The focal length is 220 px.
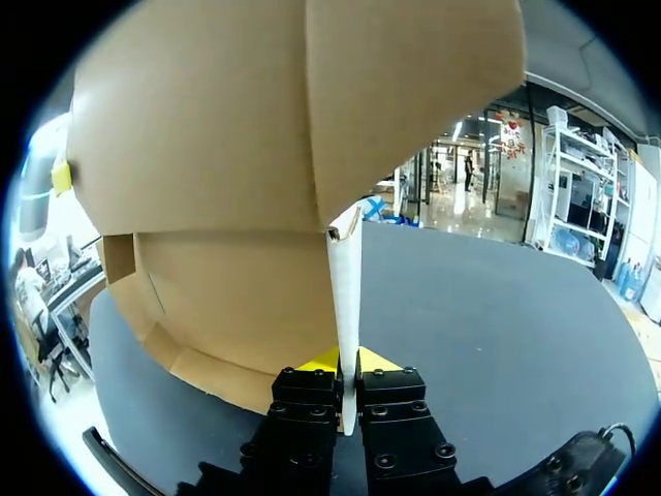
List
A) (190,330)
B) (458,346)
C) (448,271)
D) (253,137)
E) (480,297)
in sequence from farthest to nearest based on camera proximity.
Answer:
(448,271) > (480,297) > (458,346) > (190,330) > (253,137)

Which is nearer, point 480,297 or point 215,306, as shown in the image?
point 215,306

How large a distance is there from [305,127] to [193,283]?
0.383 feet

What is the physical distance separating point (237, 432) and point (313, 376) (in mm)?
121

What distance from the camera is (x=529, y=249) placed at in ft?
1.37

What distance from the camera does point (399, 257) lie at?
1.286 feet

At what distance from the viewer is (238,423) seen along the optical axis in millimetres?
125

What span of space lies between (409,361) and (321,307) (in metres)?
0.13

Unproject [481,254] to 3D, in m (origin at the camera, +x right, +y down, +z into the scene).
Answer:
(0.287, -0.021, 0.397)

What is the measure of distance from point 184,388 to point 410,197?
2.92 metres

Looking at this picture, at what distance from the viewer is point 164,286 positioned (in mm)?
123

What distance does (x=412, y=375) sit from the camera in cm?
8.0

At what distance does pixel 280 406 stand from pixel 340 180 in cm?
7.8

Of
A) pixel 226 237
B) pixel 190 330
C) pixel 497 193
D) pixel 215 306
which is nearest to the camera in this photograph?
pixel 226 237

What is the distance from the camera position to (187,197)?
75mm

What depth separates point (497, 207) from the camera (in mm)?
3739

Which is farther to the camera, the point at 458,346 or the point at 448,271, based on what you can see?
the point at 448,271

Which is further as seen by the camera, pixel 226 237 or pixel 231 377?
pixel 231 377

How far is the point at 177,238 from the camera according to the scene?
0.10m

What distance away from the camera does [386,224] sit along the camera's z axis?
0.59 metres

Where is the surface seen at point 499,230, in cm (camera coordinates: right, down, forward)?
(255.2, -56.3, 295.1)

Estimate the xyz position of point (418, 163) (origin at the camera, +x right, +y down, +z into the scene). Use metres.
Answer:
(0.826, -1.151, 2.198)

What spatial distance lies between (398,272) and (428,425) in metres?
0.30
